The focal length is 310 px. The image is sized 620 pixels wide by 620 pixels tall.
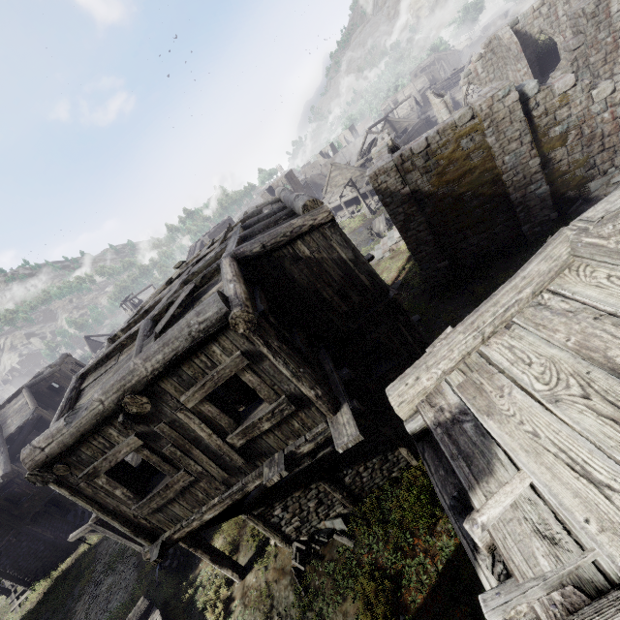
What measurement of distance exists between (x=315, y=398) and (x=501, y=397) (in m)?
3.44

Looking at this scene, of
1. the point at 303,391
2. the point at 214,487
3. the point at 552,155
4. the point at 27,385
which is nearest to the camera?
the point at 303,391

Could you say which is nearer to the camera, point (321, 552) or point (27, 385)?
point (321, 552)

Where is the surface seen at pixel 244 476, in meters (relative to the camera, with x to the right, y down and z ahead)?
(-1.26, 3.20, 5.97)

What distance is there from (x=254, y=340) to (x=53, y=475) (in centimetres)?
422

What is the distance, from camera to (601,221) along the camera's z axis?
263cm

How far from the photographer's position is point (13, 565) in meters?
19.4

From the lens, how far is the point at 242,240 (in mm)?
8805

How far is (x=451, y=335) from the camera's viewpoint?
3246 millimetres

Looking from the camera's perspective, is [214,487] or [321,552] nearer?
[214,487]

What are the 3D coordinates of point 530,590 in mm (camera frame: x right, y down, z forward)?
(1220, 1552, 1716)

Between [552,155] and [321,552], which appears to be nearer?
[321,552]

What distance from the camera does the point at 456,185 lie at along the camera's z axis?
13781 mm

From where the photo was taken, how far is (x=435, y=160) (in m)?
13.4

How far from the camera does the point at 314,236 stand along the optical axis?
22.7 ft

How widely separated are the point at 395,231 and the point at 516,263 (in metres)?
12.1

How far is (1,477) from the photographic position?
728 inches

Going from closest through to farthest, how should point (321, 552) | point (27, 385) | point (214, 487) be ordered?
point (214, 487), point (321, 552), point (27, 385)

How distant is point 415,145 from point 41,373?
3116 cm

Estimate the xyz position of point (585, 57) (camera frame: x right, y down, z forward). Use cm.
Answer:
(1267, -1160, 1425)

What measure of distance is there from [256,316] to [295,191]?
196ft

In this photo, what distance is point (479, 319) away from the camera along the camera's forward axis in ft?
10.3

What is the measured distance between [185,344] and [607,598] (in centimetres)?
482
